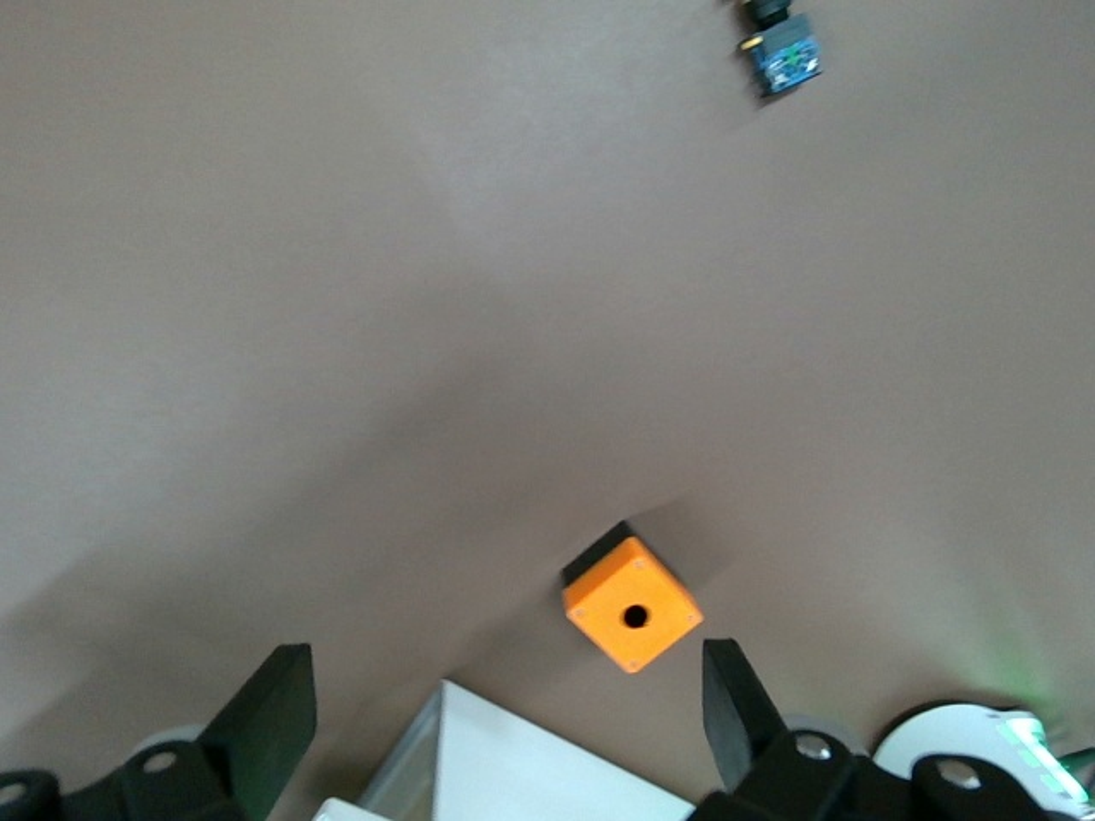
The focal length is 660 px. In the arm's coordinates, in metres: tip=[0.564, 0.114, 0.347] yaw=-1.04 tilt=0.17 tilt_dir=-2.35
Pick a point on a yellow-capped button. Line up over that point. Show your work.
Yellow-capped button: at (633, 611)
Where the gripper would land: (511, 363)
Error right in the picture ≈ 0.090 m
Error up in the picture ≈ -0.187 m
Picture right, in the arm's axes = (cos(yaw), sin(yaw)) = (cos(-1.04), sin(-1.04)) = (0.506, -0.862)
Picture up, in the arm's axes = (-sin(yaw), cos(yaw)) = (0.862, 0.506)
Move = error right · picture right + error up · picture up = 0.090 · (0.506, -0.862) + (-0.187) · (0.862, 0.506) = (-0.116, -0.172) m
New position = tip + move = (0.564, 0.114) + (-0.116, -0.172) = (0.448, -0.058) m
Distance to move = √((-0.116)² + (-0.172)²) = 0.207 m
Lined up before the move (within 0.02 m)? 0.207 ≥ 0.02, so no
